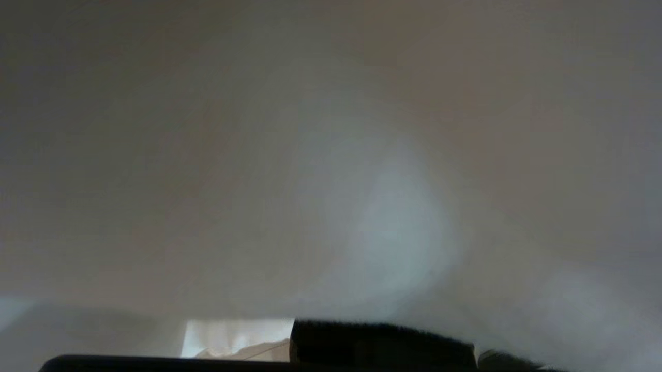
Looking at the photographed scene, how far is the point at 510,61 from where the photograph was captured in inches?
4.97

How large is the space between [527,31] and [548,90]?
24 millimetres

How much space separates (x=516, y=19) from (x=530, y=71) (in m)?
0.02

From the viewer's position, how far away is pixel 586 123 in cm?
13.8

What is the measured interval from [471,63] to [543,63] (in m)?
0.03

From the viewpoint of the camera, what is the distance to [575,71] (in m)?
0.13

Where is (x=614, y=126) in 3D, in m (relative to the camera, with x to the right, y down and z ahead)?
(0.118, -0.027, 0.140)

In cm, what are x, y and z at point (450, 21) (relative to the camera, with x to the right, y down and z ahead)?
(4.2, -6.0, 11.8)

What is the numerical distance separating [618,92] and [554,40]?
38 mm

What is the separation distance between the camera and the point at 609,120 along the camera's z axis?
139mm

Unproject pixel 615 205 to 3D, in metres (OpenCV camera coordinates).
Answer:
(0.124, 0.007, 0.146)

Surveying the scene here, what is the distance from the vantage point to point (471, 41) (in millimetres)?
122

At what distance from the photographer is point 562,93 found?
13.2 centimetres

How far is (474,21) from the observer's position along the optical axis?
11.9 centimetres

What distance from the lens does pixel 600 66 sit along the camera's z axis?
131mm

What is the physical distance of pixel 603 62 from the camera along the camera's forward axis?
5.12 inches
